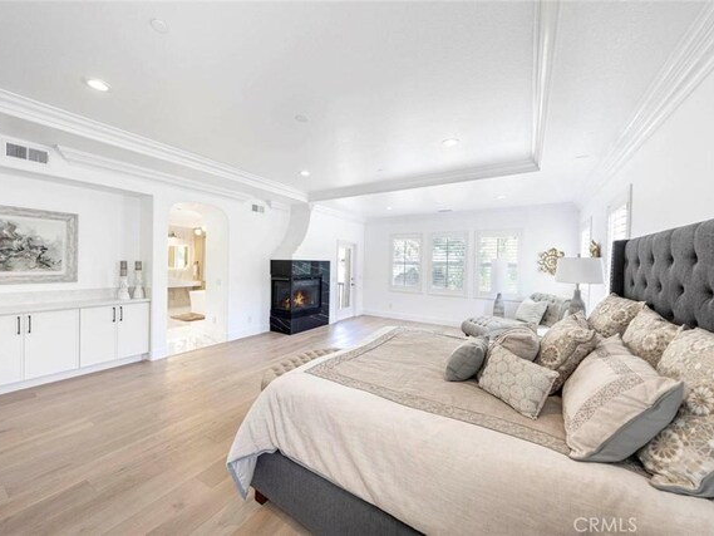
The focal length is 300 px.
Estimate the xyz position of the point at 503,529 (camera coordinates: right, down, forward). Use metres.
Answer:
(0.49, 0.89, 1.04)

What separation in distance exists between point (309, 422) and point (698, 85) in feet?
9.11

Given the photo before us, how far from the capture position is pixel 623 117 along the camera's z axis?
8.19ft

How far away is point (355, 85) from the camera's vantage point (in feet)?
7.25

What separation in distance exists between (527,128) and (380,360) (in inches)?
99.4

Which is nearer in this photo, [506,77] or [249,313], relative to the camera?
[506,77]

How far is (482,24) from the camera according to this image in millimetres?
1658

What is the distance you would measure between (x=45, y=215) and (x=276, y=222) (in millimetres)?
3337

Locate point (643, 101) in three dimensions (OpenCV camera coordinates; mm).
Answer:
(2014, -1183, 2222)

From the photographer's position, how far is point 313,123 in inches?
110

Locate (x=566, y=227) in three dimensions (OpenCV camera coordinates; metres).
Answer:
(3.97, -0.77, 5.92)

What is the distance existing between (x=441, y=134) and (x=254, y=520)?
337cm

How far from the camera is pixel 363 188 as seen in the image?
493 cm

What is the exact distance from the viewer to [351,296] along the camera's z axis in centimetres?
780

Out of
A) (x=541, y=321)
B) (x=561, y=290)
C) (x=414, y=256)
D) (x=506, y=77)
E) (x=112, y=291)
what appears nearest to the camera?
(x=506, y=77)

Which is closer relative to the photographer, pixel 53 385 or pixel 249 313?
pixel 53 385

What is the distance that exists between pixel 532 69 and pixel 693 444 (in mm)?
2134

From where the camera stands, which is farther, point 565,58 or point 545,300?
point 545,300

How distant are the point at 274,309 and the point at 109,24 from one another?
478 cm

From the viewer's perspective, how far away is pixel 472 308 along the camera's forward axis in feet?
22.1

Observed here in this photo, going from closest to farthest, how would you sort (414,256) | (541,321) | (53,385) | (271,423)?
(271,423)
(53,385)
(541,321)
(414,256)

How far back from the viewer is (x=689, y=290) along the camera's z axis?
60.9 inches

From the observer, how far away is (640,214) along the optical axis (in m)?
2.47
